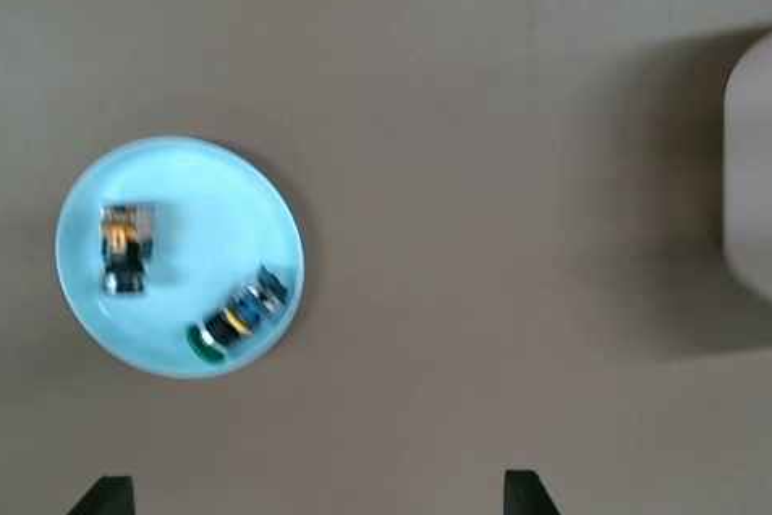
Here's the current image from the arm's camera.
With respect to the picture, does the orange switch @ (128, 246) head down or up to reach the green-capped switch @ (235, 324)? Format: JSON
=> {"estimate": "down"}
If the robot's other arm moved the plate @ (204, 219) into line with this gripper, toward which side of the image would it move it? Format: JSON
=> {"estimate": "right"}
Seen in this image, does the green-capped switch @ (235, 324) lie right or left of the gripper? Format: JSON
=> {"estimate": "left"}
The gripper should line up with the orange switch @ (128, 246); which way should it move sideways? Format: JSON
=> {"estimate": "left"}
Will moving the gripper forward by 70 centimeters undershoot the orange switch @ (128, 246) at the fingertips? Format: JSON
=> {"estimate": false}
